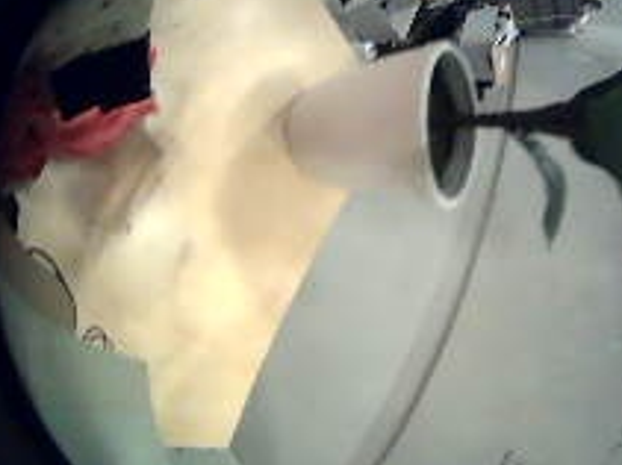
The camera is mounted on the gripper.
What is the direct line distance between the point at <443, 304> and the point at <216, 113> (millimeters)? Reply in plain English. Measured in 3D, the distance from the point at <443, 304> to the point at <216, 113> is 699 millimetres.
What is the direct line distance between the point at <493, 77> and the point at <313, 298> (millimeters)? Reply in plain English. Measured in 3D, the distance from the point at <493, 77> to the point at <313, 298> is 1210 millimetres.
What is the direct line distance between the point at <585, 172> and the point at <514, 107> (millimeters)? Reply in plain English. Measured in 3D, the distance from the point at <585, 172> to the point at <514, 107> is 495 millimetres.
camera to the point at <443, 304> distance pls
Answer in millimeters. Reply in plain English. The point at <443, 304> sits 566 millimetres from the camera.
